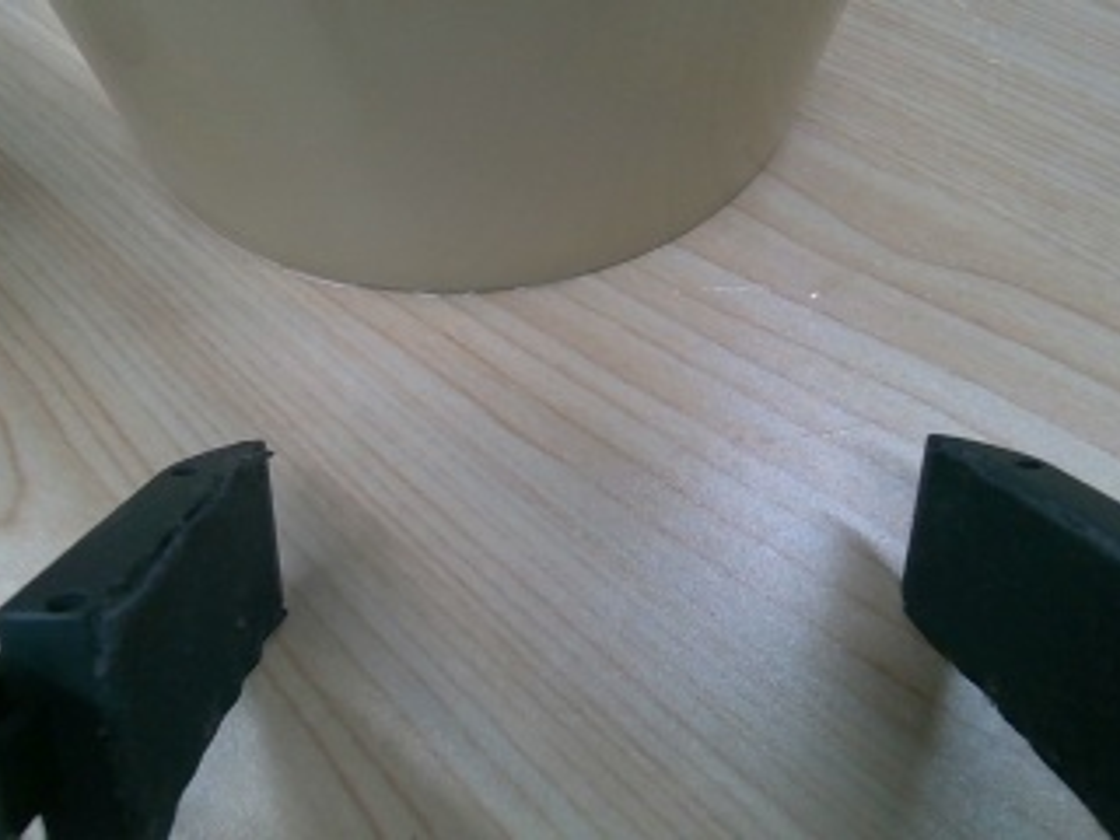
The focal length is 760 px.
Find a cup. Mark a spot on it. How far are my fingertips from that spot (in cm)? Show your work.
Where the fingertips would meet: pixel (584, 463), depth ≈ 11.2 cm
Cup: pixel (428, 145), depth ≈ 9.7 cm
Forward = object depth − fingertip depth = 9.7 − 11.2 = -1.5 cm
Right of the fingertips ≈ -2.1 cm
Down from the fingertips ≈ -4.1 cm
Distance = √(forward² + right² + down²) = √((-1.5)² + (-2.1)² + (-4.1)²) = 4.8 cm
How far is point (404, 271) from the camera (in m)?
0.119
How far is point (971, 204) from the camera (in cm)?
13.2
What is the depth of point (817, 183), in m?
0.134
